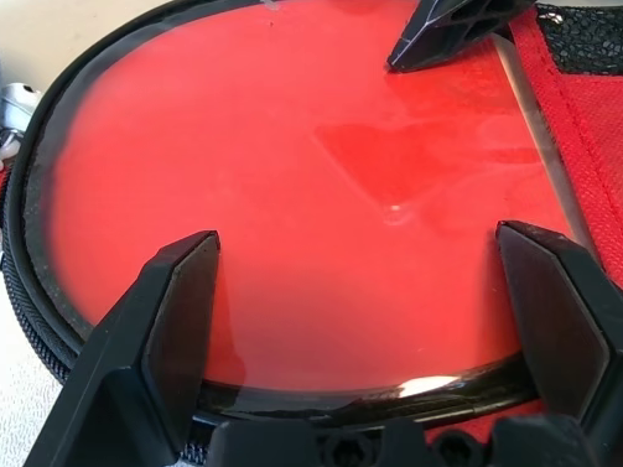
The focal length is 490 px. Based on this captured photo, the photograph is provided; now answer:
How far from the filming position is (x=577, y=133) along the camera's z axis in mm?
141

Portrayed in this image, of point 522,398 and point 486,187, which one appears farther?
point 486,187

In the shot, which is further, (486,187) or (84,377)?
(486,187)

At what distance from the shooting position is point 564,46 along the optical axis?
6.39 inches

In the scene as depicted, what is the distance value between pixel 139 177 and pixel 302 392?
82 mm

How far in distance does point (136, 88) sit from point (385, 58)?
8.8 centimetres

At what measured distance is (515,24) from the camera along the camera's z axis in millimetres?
171

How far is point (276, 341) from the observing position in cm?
12.0

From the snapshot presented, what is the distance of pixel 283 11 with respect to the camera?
0.191 m

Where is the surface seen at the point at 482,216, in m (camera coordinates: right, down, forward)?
(0.048, -0.005, 0.135)

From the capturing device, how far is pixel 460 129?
0.502ft

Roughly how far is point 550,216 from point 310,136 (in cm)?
7.4

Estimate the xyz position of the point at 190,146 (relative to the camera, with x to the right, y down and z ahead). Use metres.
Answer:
(-0.038, -0.027, 0.155)

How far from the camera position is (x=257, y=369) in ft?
0.381

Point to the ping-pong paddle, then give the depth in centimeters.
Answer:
(299, 176), 14.7 centimeters

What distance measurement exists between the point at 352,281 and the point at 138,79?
109 mm

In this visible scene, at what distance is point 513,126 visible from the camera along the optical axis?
0.151 m

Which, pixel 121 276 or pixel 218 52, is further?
pixel 218 52
